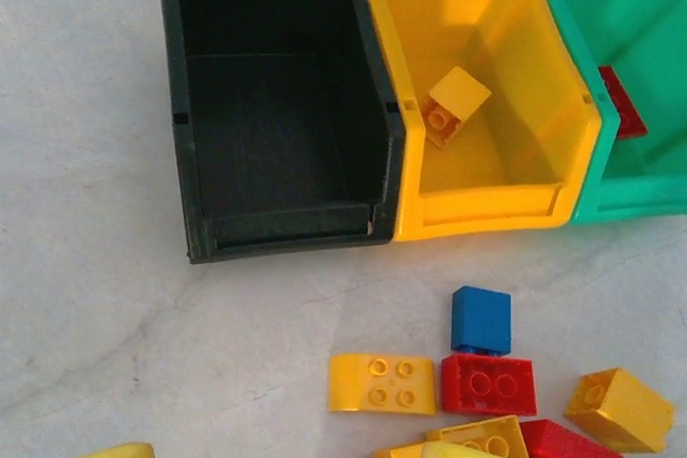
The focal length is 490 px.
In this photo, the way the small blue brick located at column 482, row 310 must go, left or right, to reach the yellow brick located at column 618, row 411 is right.
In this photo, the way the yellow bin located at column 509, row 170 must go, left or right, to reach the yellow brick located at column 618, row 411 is right.
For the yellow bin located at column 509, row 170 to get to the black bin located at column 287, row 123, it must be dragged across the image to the left.
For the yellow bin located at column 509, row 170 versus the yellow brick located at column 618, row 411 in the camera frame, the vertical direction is up.
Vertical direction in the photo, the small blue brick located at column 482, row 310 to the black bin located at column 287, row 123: up.
